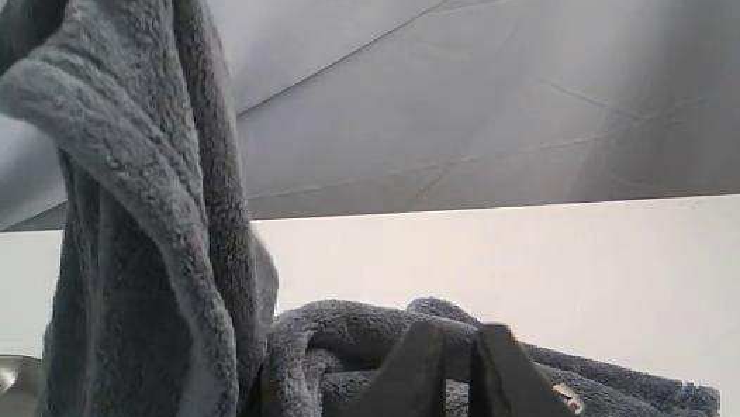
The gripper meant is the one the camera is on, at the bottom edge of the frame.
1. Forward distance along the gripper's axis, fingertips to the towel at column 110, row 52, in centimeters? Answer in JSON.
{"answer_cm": 4.6}
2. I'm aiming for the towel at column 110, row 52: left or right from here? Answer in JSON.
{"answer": "left"}
